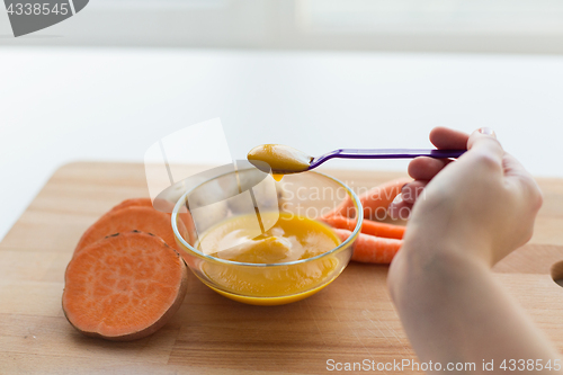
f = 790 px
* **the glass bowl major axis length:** 0.11 m
